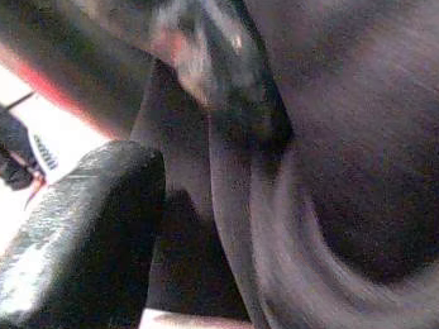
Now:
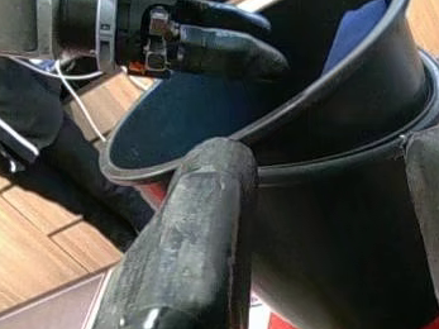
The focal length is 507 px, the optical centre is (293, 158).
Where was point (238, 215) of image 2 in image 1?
on the gripper
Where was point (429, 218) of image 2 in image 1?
on the gripper
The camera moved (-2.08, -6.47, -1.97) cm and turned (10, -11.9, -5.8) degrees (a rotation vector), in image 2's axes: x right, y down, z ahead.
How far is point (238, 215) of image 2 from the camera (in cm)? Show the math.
Match in image 1: it moves with the camera, so can't triangulate
Estimated depth: about 6.8 cm
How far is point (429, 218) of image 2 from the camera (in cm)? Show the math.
Match in image 1: it moves with the camera, so can't triangulate
Estimated depth: about 8.9 cm
